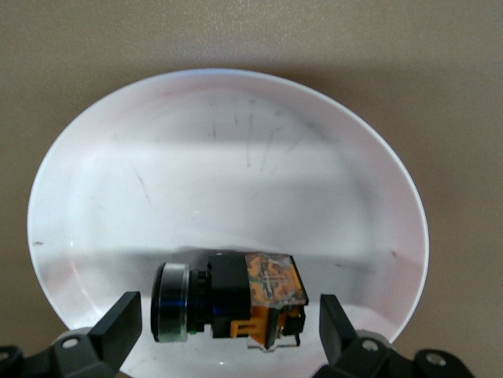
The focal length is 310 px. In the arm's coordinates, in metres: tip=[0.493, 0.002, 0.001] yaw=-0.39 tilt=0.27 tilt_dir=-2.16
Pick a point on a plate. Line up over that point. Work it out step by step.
Plate: at (191, 164)
Spot straight below the gripper: (234, 294)
Error right in the image ≈ -0.017 m
Error up in the image ≈ 0.075 m
Image right, in the arm's axes = (cos(yaw), sin(yaw)) = (cos(-0.39), sin(-0.39)) = (0.925, -0.380)
Image up, in the arm's axes = (-sin(yaw), cos(yaw)) = (0.380, 0.925)
Move = error right × image right + error up × image up = -0.017 × (0.925, -0.380) + 0.075 × (0.380, 0.925) = (0.013, 0.076) m
Target = tip + move = (0.493, 0.002) + (0.013, 0.076) = (0.506, 0.078) m
Length of the move = √(0.013² + 0.076²) = 0.077 m
Lined up before moving (within 0.02 m)? 0.077 ≥ 0.02, so no
